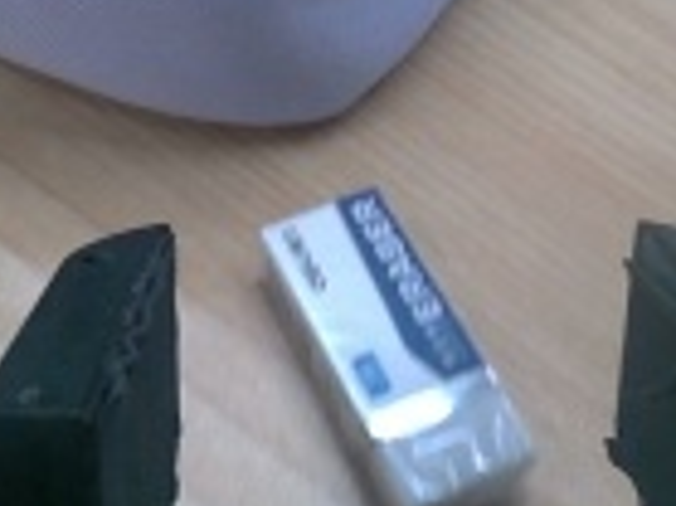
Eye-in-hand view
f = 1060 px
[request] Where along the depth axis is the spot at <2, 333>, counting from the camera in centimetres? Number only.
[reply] 14.2
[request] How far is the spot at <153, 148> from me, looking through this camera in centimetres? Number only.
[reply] 16.1
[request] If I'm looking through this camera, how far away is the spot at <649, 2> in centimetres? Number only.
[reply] 18.0
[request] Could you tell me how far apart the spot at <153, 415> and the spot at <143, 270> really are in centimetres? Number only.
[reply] 1.3
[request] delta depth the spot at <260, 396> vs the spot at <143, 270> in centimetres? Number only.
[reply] 4.4
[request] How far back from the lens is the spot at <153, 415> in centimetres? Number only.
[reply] 8.9
